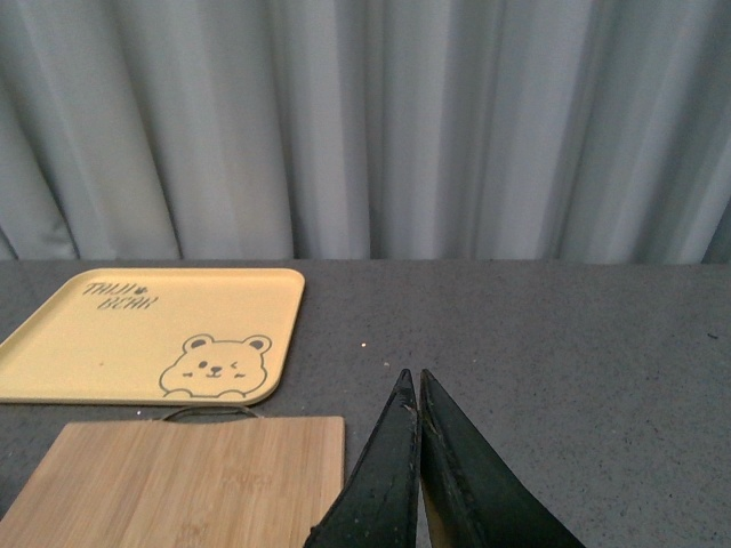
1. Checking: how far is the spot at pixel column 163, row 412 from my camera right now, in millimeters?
About 420 mm.
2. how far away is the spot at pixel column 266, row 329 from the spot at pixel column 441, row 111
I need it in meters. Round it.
Best guess: 0.33 m.
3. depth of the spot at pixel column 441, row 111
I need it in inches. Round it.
Roughly 21 in.
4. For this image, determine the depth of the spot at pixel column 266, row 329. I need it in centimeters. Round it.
Estimated at 52 cm.
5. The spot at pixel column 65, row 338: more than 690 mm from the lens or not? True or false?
False
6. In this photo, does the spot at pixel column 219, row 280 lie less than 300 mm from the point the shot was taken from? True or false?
False
